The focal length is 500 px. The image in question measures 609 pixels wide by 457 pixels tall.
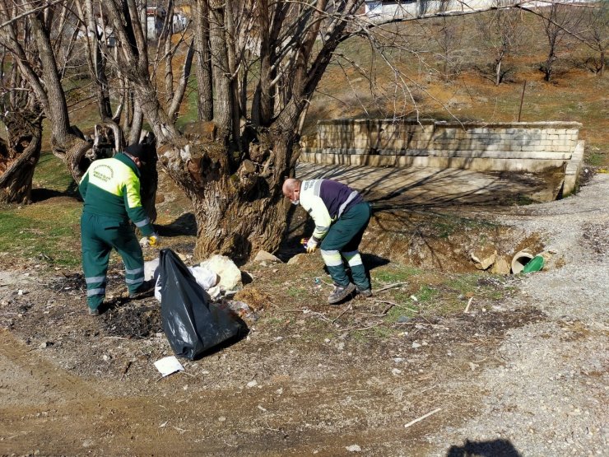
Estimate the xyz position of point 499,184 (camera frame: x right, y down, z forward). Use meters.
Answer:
(4.85, -1.10, 12.52)

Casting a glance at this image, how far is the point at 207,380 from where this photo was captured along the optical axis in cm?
422

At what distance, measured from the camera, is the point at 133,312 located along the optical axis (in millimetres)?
5305

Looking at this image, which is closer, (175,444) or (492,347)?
(175,444)

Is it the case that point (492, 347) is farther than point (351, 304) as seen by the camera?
No

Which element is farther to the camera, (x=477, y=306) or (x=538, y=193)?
(x=538, y=193)

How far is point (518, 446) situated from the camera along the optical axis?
3311 millimetres

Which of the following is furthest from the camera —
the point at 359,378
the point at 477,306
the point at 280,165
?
the point at 280,165

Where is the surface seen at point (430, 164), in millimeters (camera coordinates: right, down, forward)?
(3724, -1905, 14977)

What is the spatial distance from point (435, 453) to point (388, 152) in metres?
12.9

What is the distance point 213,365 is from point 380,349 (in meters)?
1.49

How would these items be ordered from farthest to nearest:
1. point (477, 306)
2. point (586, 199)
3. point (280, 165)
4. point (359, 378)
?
point (586, 199)
point (280, 165)
point (477, 306)
point (359, 378)

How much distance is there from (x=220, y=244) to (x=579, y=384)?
4.64m

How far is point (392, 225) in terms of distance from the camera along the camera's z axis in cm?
909

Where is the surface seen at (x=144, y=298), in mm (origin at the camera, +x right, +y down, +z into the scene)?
(-1826, 798, 5758)

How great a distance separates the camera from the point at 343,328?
4.90 meters

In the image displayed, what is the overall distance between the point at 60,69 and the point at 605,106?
19070 mm

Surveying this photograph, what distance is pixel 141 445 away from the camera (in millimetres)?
3486

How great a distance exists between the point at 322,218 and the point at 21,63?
7769mm

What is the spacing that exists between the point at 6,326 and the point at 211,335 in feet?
7.57

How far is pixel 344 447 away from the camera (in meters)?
3.41

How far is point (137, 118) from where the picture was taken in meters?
8.93

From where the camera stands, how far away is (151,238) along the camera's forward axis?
5387 millimetres
